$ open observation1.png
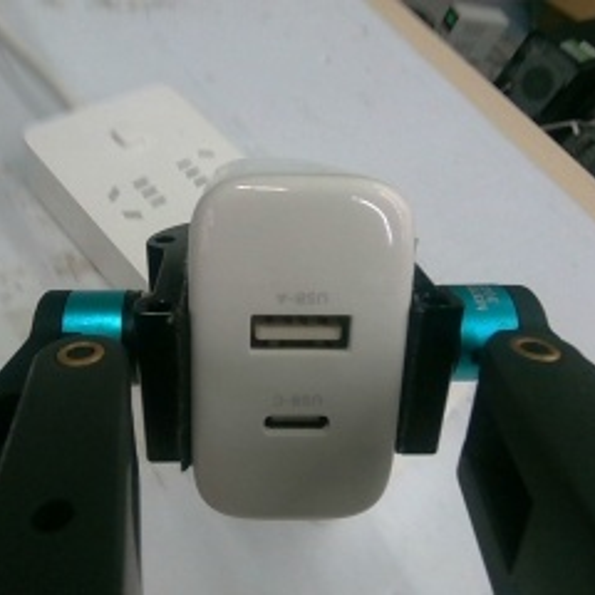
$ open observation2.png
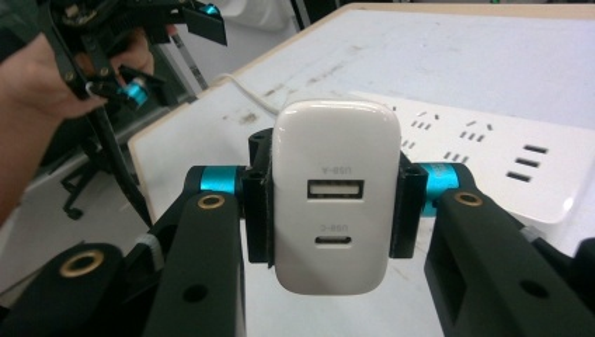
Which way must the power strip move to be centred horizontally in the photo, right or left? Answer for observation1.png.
Right
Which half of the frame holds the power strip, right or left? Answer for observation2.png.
Right
